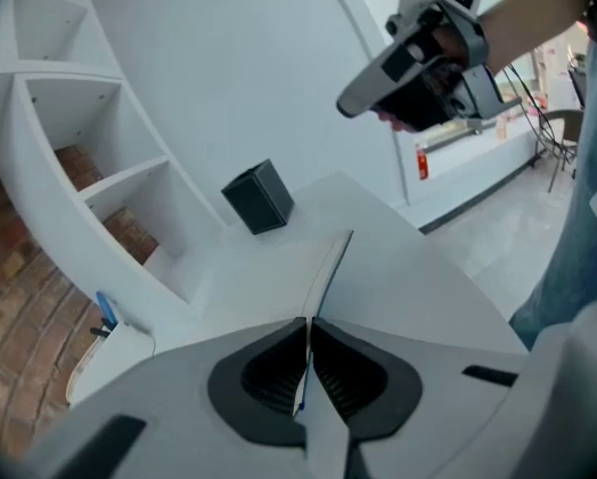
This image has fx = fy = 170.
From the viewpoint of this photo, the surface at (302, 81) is 20 inches away.
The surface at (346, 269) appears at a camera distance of 8 inches.
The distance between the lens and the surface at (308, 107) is 23 inches.
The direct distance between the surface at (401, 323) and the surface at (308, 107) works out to 29 inches.
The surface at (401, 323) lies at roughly 5 inches from the camera.
